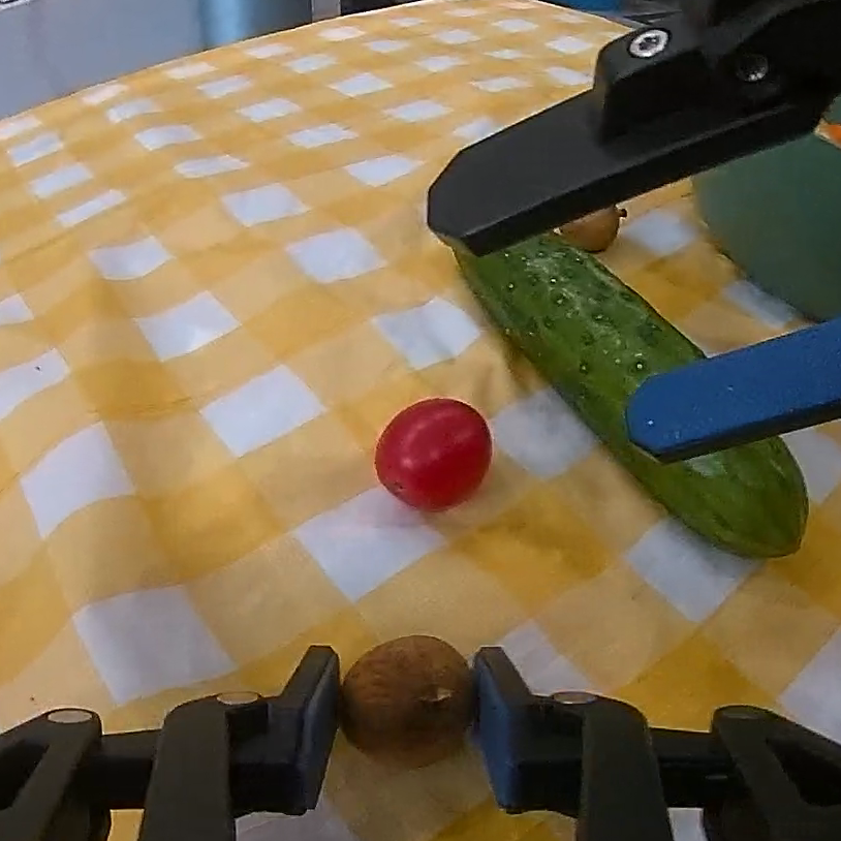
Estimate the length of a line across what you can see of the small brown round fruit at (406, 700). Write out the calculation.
Real size ≈ 2.5 cm
Edges: (406, 636), (406, 765)
Size in the image = 765 - 636 = 129 px
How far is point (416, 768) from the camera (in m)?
0.15
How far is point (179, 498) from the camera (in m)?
0.20
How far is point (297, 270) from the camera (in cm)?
27.5
